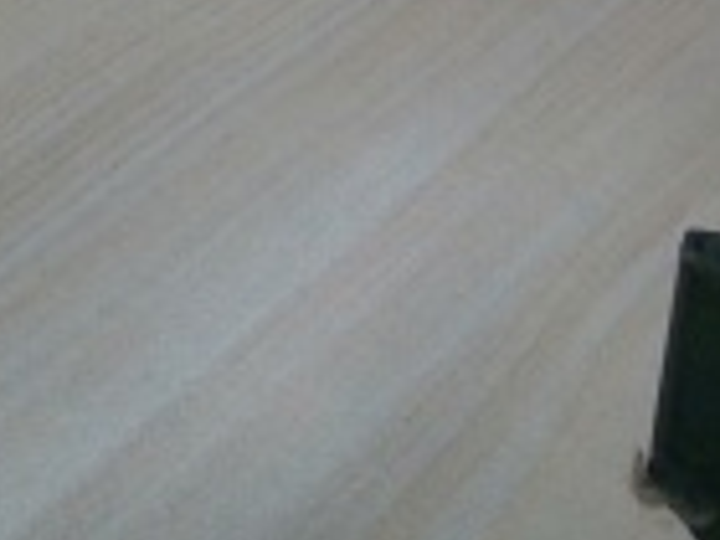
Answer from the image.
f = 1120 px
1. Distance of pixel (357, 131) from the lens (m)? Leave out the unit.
0.167
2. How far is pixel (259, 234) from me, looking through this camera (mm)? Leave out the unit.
155
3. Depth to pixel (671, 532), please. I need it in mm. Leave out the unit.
142
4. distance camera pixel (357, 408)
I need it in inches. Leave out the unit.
5.7
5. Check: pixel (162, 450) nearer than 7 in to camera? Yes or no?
Yes
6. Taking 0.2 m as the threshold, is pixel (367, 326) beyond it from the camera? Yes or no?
No
